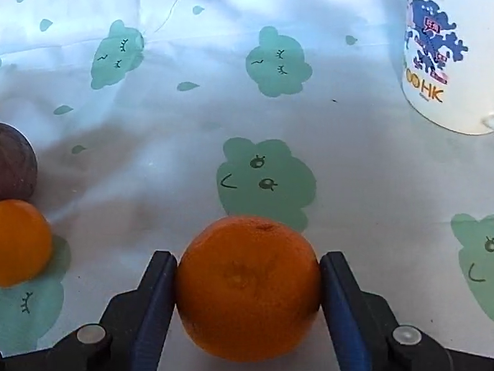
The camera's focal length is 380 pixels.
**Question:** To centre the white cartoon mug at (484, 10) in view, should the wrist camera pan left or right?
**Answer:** right

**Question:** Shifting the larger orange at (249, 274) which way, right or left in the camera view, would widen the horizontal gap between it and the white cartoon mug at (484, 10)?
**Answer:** left

